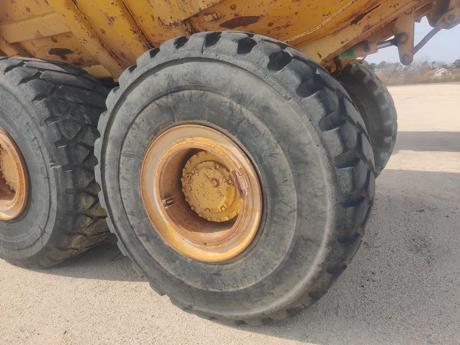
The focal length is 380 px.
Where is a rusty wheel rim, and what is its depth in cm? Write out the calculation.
Pixel: (201, 192)
Edge pixels: (168, 130), (233, 256)
Span in pixels = sqrt((233 - 168)**2 + (256 - 130)**2) = 142 px
Real span ~ 80.1 cm
Depth = focal length * real span / span in pixels = 380 * 80.1 / 142 = 214.4 cm
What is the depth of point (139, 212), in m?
2.28
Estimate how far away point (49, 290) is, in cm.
263.4
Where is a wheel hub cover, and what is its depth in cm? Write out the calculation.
Pixel: (209, 187)
Edge pixels: (193, 155), (225, 219)
Span in pixels = sqrt((225 - 193)**2 + (219 - 155)**2) = 72 px
Real span ~ 41.2 cm
Depth = focal length * real span / span in pixels = 380 * 41.2 / 72 = 217.4 cm
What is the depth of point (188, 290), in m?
2.20
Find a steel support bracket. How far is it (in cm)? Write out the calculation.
Pixel: (405, 35)
Edge pixels: (404, 64), (405, 12)
Span in pixels = sqrt((405 - 404)**2 + (64 - 12)**2) = 52 px
Real span ~ 37.9 cm
Depth = focal length * real span / span in pixels = 380 * 37.9 / 52 = 277.0 cm
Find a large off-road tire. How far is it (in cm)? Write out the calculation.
Pixel: (278, 150)
Edge pixels: (173, 40), (313, 302)
Span in pixels = sqrt((313 - 173)**2 + (302 - 40)**2) = 297 px
Real span ~ 148.5 cm
Depth = focal length * real span / span in pixels = 380 * 148.5 / 297 = 190.0 cm
